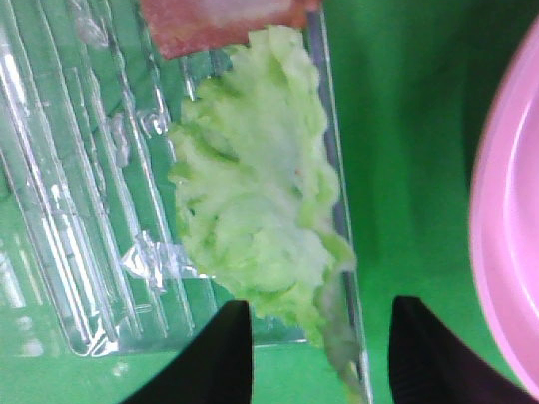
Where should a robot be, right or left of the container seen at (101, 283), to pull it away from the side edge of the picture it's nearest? right
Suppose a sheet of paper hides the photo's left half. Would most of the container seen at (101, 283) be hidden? yes
